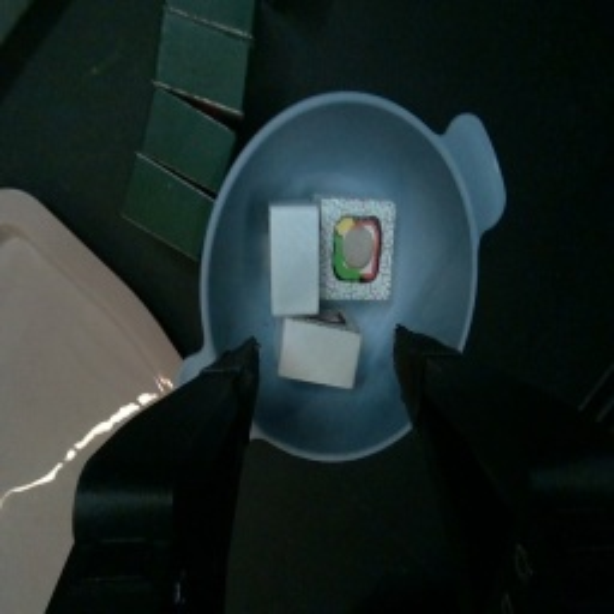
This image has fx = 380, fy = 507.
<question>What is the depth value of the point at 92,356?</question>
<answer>10.3 in</answer>
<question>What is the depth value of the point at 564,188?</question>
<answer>10.9 in</answer>
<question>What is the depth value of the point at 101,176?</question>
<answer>9.5 in</answer>
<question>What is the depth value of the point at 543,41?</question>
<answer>10.1 in</answer>
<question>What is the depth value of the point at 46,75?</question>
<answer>9.0 in</answer>
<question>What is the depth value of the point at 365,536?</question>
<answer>12.1 in</answer>
